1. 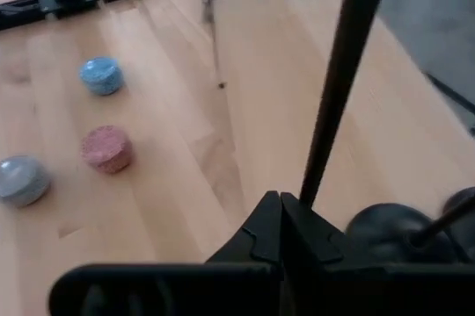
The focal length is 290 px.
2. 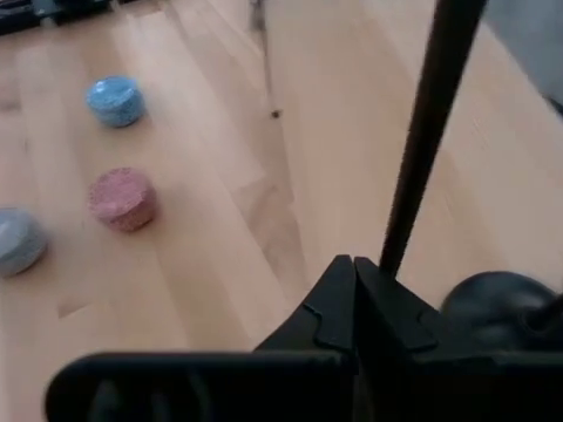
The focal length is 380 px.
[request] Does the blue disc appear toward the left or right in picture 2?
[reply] Left.
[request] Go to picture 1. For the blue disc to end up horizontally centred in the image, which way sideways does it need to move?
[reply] Right.
